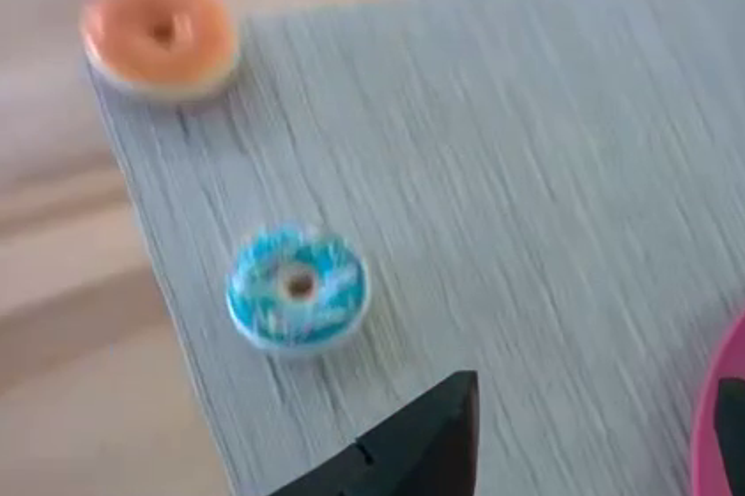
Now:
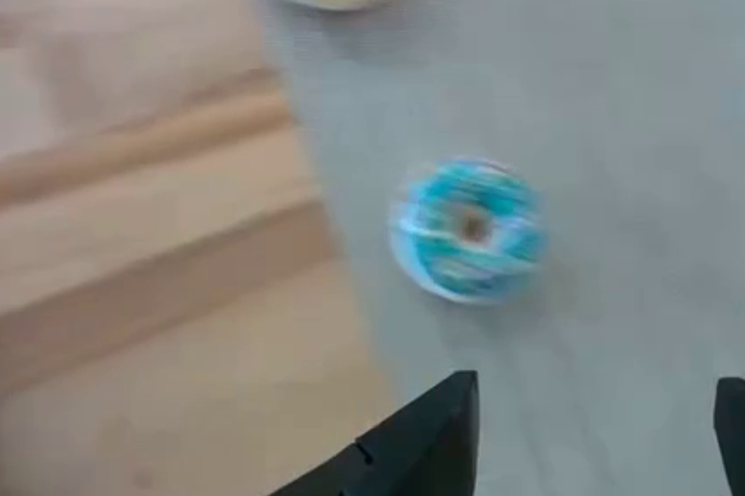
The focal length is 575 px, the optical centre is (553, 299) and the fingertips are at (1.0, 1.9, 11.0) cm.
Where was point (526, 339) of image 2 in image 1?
[355, 383]
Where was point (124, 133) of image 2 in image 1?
out of view
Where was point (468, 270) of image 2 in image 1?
[293, 322]
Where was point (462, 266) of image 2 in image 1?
[287, 319]
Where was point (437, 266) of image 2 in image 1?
[263, 321]
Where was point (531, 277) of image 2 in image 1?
[355, 324]
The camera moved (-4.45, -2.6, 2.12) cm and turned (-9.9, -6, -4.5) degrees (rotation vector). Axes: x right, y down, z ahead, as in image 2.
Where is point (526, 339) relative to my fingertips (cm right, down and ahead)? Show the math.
In image 1: (355, 383)
Lens distortion: small
Without the rotation = (355, 383) rotated by (9.9, 6, 4.5) degrees = (420, 269)
Disparity in x = 420 - 526 = -106 px
Pixels from centre = 420 - 553 = -133 px
Depth = (focal length * move right - pixels from centre * move ahead) / disparity = (575 * (-4.45) - (-133) * 2.12) / (-106) = (-2558.75 - (-281.96)) / (-106) = -2276.79 / (-106) = 21.5 cm
Right of the camera = (x - centre x) * depth / focal length = (526 - 553) * 21.5 / 575 = -1.0 cm
Down from the camera = (y - centre y) * depth / focal length = (339 - 299) * 21.5 / 575 = 1.5 cm
Offset = (right, down, depth) - fingertips = (-1.0, 1.5, 21.5) - (1.0, 1.9, 11.0) = (-2.0, -0.4, 10.5) cm
Would closing now pinch that exact spot? no
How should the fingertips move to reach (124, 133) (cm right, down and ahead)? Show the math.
In image 1: out of view, so can't triangulate
Estimated depth ≈ 18.8 cm
Right of the camera ≈ -14.2 cm
Down from the camera ≈ -5.5 cm
Offset = (right, down, depth) - fingertips = (-14.2, -5.5, 18.8) - (1.0, 1.9, 11.0) = (-15.2, -7.4, 7.8) cm
Would closing now pinch that exact spot? no
